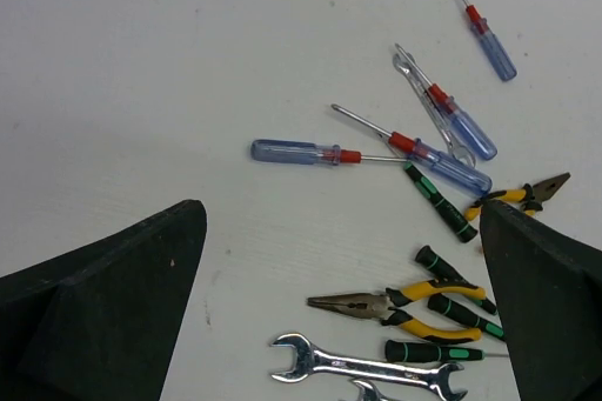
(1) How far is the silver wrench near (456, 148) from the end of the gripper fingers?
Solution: ~363 mm
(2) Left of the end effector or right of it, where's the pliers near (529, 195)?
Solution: Right
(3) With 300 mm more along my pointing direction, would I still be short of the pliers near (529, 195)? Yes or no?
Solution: No
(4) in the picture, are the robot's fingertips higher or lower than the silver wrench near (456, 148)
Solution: Lower
